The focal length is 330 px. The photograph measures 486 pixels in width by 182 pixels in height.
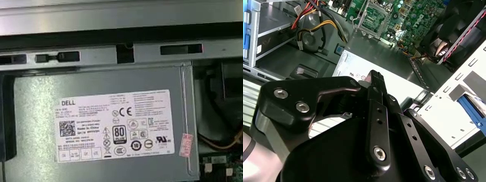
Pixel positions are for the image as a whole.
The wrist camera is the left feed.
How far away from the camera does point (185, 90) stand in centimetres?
21.6

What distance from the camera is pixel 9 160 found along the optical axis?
0.21 metres

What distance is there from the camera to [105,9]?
38.1cm

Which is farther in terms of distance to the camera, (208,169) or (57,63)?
(208,169)

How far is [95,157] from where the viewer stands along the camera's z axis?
21.5 cm

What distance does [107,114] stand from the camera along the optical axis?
0.22 metres

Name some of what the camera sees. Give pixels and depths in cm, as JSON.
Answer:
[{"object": "white sticker", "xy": [114, 128], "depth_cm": 21.6}, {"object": "small red-and-white tag", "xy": [187, 142], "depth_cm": 21.5}]

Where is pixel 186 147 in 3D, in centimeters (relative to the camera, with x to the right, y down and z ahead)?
(4.3, 3.8, 21.5)

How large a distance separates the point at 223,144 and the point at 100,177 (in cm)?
18.1

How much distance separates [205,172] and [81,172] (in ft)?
0.57

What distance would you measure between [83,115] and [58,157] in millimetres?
32

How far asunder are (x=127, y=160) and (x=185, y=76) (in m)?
0.07

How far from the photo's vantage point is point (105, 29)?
20.6 centimetres

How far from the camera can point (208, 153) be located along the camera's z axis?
1.176ft

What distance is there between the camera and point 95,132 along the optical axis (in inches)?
8.49

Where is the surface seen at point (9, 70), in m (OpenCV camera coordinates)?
(-0.071, -0.013, 0.208)

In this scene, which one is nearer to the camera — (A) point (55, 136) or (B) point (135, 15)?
(A) point (55, 136)

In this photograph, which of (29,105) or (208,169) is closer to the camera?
(29,105)
